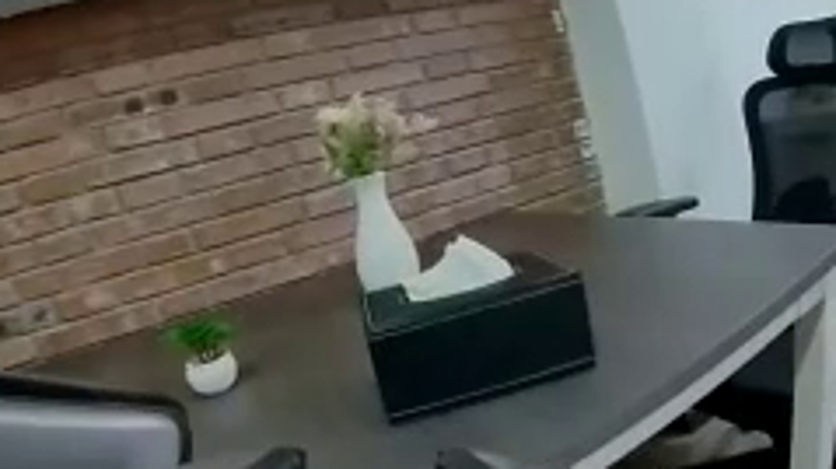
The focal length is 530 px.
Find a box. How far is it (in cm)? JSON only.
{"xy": [526, 330], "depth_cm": 45.5}
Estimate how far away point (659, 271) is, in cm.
64.9
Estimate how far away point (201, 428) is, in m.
0.531
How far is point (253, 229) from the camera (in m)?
1.067
